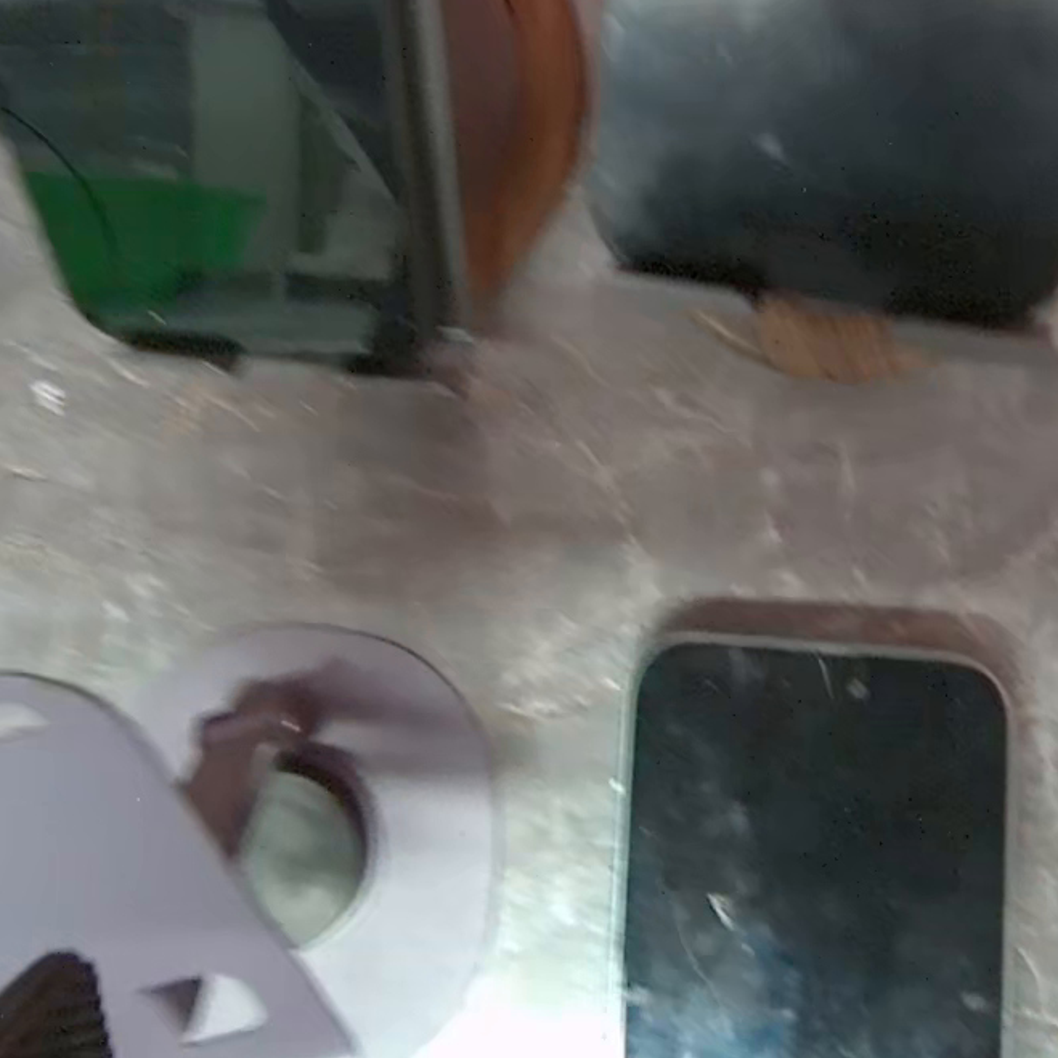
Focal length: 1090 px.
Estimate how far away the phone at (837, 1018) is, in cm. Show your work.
Real size ≈ 6.6 cm
Endpoints: (626, 1012), (999, 1024)
Apparent size = √((999 − 626)² + (1024 − 1012)²) = 373 px
Distance from the camera = focal length × real size ÷ apparent size = 1090 × 6.6 ÷ 373 = 19.3 cm
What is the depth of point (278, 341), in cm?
20.1
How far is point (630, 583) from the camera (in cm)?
21.7
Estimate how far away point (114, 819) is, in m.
0.129
